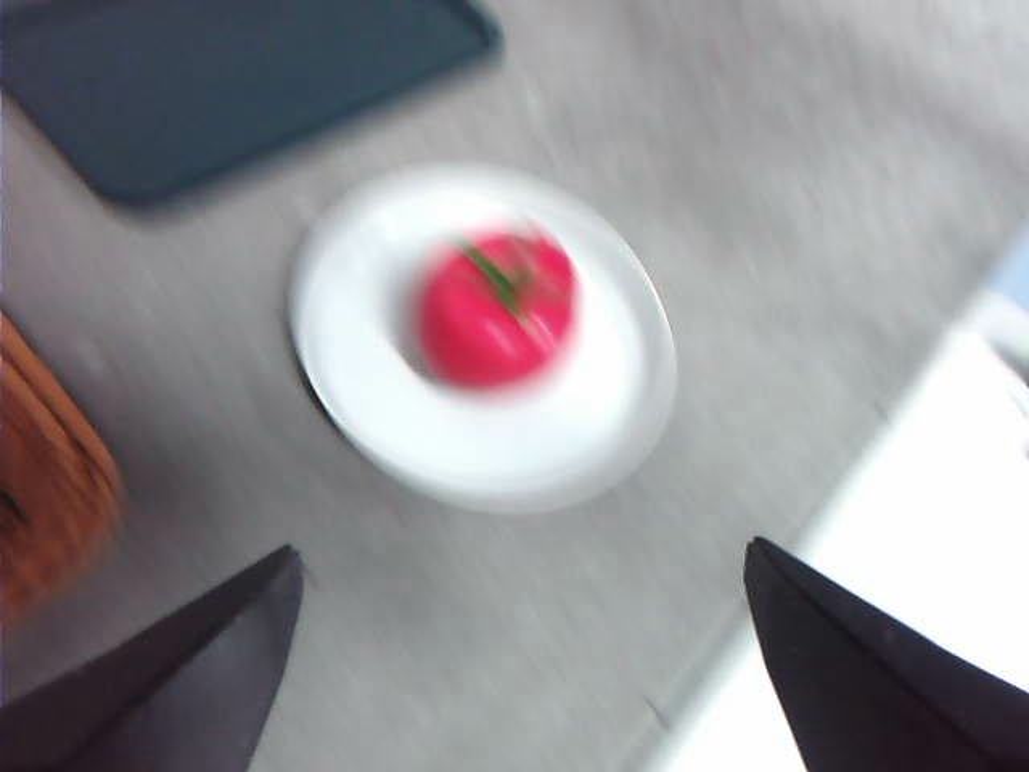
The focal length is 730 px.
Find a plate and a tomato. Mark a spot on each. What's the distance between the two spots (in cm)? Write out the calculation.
Plate: pixel (541, 443), depth ≈ 35.1 cm
Tomato: pixel (499, 293), depth ≈ 32.3 cm
Gap in the image plane ≈ 7.1 cm
Depth gap = 35.1 − 32.3 = 2.8 cm
Total distance = √(gap in the image plane² + depth gap²) = √(7.1² + 2.8²) = 7.6 cm
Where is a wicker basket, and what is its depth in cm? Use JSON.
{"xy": [58, 473], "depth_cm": 23.6}
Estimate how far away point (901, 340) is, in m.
0.45
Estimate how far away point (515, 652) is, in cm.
30.8
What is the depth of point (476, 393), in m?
0.35
